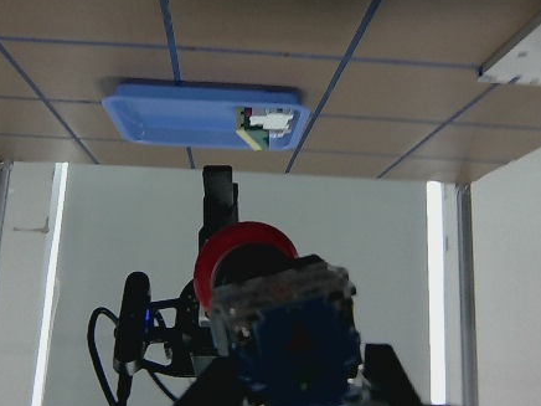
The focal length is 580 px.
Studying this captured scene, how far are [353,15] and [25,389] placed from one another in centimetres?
230.9

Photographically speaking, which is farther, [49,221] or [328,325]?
[49,221]

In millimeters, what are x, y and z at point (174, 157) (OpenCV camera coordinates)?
(-225, -108, 1342)

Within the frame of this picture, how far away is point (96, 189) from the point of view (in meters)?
2.613

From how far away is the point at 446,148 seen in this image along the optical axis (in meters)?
1.192

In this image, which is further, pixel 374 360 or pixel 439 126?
pixel 439 126

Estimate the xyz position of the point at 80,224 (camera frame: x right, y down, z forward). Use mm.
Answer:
(-857, 95, 2584)

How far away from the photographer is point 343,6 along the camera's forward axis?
65.1 cm

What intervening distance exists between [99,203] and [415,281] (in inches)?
57.66

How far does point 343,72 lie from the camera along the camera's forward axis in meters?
0.836

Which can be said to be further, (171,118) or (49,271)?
(49,271)

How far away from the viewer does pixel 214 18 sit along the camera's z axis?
68.2cm

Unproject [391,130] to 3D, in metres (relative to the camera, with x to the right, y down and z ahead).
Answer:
(0.228, -0.136, 1.092)

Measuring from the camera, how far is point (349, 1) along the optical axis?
638 mm

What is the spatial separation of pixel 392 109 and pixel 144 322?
2.083 feet

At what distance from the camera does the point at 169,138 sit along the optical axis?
44.31 inches

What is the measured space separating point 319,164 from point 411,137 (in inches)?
11.43

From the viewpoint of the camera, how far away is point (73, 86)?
0.918 m

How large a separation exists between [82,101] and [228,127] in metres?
0.274

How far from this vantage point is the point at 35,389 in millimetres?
2437

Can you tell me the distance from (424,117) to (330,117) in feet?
0.538

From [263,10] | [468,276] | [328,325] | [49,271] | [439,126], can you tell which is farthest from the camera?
[49,271]

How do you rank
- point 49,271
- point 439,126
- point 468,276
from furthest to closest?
point 49,271 → point 468,276 → point 439,126
